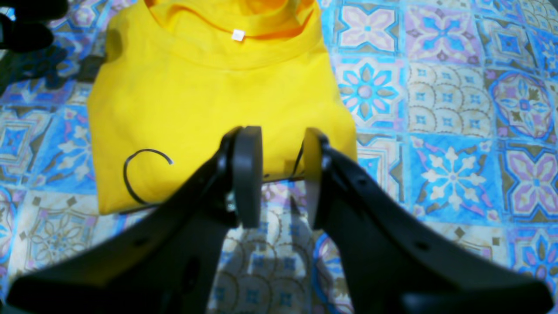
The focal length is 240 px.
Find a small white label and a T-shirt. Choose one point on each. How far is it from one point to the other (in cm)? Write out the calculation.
Small white label: pixel (239, 33), depth ≈ 24.7 cm
T-shirt: pixel (190, 83), depth ≈ 23.4 cm
Difference across the image ≈ 7.2 cm
Depth difference = 24.7 - 23.4 = 1.3 cm
Total distance = √(difference across the image² + depth difference²) = √(7.2² + 1.3²) = 7.3 cm
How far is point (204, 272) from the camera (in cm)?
7.9
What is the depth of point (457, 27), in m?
0.287
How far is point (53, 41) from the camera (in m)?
0.246
